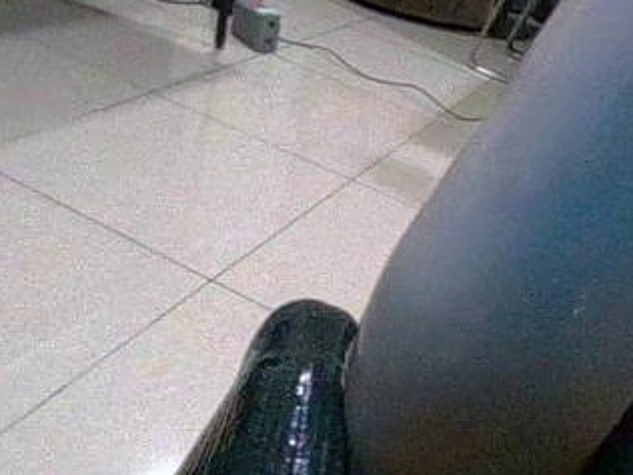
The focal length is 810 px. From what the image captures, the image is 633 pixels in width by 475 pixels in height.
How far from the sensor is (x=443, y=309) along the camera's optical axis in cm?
5.9

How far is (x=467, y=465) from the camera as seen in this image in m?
0.060

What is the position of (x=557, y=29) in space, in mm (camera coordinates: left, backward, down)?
(-19, -62, -16)

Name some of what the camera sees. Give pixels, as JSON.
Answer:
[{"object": "grey dustpan handle", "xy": [623, 195]}]

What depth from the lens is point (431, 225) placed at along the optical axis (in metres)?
0.062

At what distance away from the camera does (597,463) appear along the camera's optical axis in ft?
0.196

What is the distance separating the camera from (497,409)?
0.058 metres

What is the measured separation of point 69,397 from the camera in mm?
952

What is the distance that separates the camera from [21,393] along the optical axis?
945 millimetres

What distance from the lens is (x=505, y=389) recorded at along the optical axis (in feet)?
0.189

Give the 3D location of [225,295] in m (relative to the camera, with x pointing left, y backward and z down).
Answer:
(0.130, -1.171, 0.085)
